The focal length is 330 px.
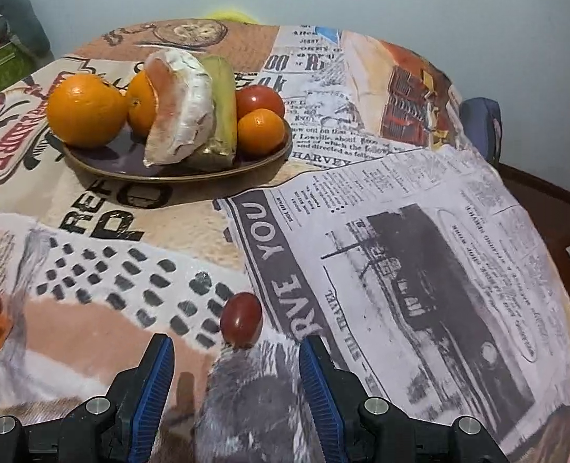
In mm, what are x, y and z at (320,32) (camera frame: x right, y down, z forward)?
(74, -347, 494)

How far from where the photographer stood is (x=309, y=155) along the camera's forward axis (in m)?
0.262

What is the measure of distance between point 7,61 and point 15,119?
1288 millimetres

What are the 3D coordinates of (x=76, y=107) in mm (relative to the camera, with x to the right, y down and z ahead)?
(-143, -93, 186)

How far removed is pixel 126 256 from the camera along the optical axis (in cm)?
17.2

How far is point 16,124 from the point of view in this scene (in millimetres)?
270

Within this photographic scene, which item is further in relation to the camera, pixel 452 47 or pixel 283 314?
pixel 452 47

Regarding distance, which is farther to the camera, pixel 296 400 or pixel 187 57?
pixel 187 57

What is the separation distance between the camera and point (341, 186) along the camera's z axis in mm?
239

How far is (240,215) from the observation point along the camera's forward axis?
207 mm

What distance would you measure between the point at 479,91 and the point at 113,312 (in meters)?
1.587

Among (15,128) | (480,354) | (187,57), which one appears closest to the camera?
(480,354)

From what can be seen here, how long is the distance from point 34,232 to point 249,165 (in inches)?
6.38

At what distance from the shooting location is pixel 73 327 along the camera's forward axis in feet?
0.453

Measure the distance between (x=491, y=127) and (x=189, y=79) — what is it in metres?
1.305

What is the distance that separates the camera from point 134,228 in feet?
0.618

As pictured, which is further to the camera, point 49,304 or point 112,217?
point 112,217

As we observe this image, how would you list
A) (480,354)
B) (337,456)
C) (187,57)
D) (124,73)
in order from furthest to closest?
1. (124,73)
2. (187,57)
3. (480,354)
4. (337,456)

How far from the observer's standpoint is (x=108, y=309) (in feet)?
0.493

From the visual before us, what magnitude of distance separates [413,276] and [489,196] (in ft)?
0.470

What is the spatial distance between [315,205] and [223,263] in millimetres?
78

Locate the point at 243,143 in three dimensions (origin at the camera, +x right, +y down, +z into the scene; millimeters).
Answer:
(-29, -64, 230)

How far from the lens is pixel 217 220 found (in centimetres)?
19.9
